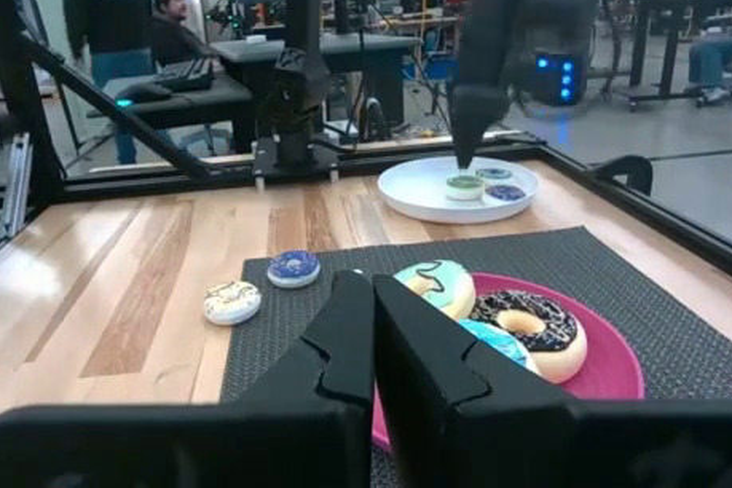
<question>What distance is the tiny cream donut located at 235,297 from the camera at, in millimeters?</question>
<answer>438 millimeters</answer>
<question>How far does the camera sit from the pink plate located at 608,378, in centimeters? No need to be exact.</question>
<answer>31 centimeters</answer>
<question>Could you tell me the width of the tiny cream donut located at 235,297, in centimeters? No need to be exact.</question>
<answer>5 centimeters</answer>
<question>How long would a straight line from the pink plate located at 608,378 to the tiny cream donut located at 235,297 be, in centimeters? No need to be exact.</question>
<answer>28 centimeters</answer>
